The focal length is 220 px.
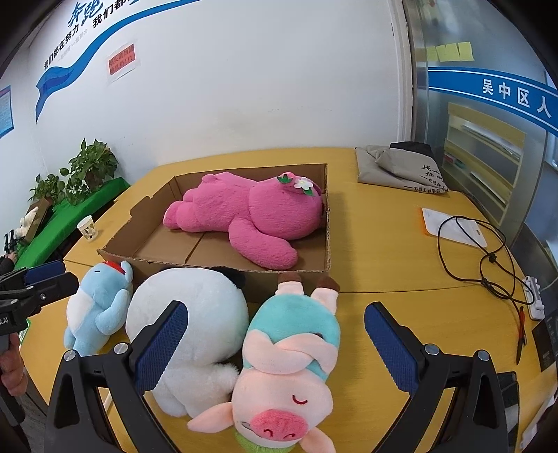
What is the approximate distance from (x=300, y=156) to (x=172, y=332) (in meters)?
0.824

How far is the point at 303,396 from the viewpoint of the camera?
13.7 centimetres

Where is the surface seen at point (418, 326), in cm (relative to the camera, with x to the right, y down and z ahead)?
(20.5, 12.5, 24.1)

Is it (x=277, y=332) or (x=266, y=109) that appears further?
(x=266, y=109)

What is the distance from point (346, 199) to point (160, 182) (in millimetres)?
754

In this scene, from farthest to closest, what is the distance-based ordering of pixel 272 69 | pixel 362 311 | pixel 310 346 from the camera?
pixel 272 69 > pixel 362 311 > pixel 310 346

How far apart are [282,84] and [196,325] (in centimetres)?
92.3

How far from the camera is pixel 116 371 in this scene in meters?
0.047

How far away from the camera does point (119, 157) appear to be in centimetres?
102.6

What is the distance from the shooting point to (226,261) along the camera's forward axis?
1.258 feet

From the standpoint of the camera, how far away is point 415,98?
0.629m

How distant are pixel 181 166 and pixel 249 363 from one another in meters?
1.022

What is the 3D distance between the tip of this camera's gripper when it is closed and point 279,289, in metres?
0.098

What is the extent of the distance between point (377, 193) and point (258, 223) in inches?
13.87

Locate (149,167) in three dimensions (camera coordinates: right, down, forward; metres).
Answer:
(-0.758, -0.432, 1.063)

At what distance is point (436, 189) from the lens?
489 mm

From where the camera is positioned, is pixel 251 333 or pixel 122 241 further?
pixel 122 241

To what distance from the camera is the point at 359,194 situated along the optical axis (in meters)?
0.529

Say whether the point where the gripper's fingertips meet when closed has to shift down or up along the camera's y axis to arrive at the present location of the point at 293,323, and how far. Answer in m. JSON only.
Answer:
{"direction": "down", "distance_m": 0.040}

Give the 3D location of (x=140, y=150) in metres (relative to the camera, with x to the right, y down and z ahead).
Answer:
(-0.799, -0.525, 0.991)

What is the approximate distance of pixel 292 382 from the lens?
14.4 centimetres

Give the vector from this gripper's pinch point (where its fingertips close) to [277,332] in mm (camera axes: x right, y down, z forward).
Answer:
(-1, 47, 50)

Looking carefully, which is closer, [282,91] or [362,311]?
[362,311]

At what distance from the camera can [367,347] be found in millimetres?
238

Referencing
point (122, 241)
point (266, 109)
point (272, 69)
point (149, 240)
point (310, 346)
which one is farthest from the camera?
point (266, 109)

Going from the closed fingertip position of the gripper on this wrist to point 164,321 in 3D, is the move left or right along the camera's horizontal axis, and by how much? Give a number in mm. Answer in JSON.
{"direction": "left", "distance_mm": 52}

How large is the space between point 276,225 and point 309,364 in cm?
23.6
